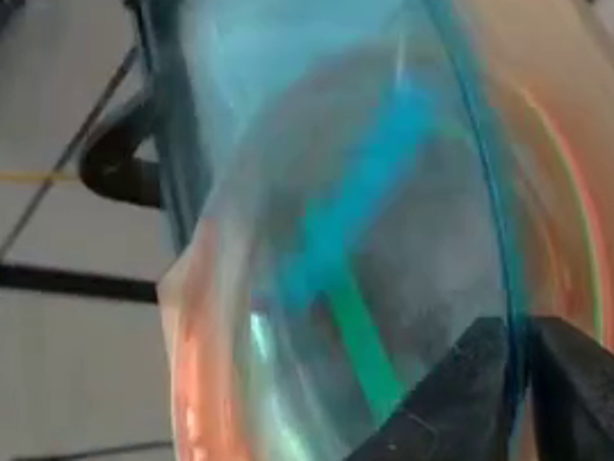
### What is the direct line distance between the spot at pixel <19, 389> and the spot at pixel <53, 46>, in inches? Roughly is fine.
53 in

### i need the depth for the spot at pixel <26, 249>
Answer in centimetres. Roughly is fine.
311 cm

